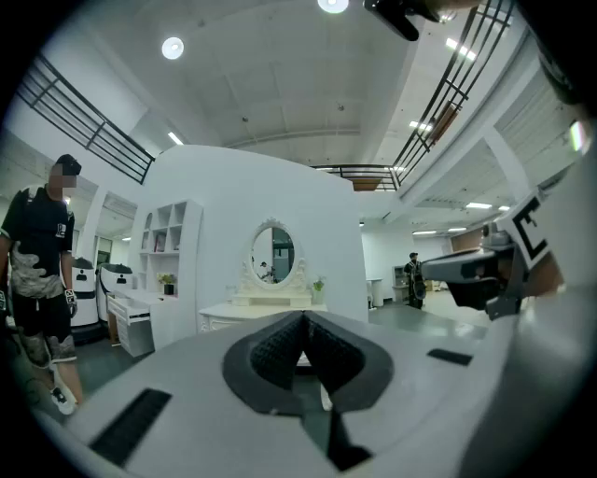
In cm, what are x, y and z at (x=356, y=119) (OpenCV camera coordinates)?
(194.3, -421.4, 381.1)

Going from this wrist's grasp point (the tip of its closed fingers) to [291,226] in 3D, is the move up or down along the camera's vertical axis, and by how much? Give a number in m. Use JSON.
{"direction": "up", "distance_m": 0.186}

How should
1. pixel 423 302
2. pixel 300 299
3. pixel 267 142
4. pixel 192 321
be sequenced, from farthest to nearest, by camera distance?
pixel 267 142 > pixel 423 302 > pixel 192 321 > pixel 300 299

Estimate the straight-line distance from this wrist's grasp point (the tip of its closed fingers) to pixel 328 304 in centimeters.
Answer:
125.2

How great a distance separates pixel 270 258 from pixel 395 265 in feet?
12.888

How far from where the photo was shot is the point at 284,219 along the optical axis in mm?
1449

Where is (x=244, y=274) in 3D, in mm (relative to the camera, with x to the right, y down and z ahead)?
(-557, 344, 1310)

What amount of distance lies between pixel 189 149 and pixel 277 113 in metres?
3.207

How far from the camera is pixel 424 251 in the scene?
405.4 cm

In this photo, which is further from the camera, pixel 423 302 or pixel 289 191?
pixel 423 302

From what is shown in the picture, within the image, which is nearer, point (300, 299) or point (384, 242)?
point (300, 299)

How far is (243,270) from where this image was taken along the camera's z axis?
131.8 centimetres

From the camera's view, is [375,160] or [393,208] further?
[375,160]

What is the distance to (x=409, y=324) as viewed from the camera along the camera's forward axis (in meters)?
1.903

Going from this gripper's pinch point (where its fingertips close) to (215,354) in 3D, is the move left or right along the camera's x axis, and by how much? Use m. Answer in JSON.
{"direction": "left", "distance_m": 0.047}

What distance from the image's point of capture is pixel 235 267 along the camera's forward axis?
1379 millimetres

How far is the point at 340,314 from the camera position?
3.862 feet

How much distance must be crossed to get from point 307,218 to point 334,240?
35.1 centimetres

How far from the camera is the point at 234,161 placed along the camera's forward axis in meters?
1.753

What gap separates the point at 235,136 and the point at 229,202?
466.0 cm

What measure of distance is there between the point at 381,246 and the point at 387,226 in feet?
2.344

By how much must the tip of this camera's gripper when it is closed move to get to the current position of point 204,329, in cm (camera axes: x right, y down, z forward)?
(-74.3, 63.3, 72.6)

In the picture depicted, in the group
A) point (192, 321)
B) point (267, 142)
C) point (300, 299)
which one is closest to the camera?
point (300, 299)

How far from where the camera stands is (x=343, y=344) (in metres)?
0.061

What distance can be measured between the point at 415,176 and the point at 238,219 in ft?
10.848

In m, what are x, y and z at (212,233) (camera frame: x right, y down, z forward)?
(-1.060, -0.066, 1.506)

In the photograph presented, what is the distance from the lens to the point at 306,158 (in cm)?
555.5
